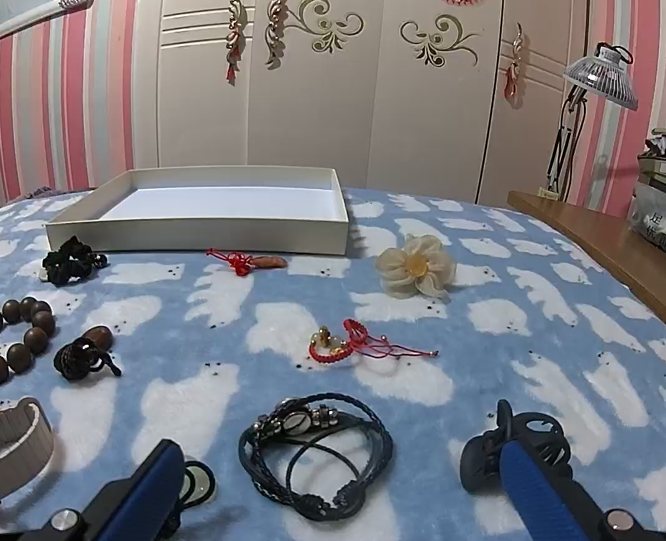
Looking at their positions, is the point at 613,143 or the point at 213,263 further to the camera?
the point at 613,143

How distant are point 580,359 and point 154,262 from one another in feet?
1.25

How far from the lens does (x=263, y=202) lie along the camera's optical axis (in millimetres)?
497

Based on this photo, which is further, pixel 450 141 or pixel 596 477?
pixel 450 141

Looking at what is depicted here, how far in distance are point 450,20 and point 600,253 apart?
3.187ft

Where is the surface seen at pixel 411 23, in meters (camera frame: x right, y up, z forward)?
(0.245, 0.821, 1.043)

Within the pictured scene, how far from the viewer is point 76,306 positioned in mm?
259

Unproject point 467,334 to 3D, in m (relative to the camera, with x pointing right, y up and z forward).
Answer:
(0.099, -0.045, 0.266)

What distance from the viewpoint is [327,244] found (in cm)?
36.3

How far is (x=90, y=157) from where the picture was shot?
5.467ft

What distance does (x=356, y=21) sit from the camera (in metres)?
1.04

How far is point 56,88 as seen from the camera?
1.47 m

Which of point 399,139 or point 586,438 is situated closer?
point 586,438

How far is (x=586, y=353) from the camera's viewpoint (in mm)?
254

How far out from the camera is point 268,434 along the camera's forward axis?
0.17 meters

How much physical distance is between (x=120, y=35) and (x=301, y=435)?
2056mm

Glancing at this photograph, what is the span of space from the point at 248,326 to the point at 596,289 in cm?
37.6

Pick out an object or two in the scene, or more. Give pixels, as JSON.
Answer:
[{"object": "tangled black braided cord bracelet", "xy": [317, 456]}]
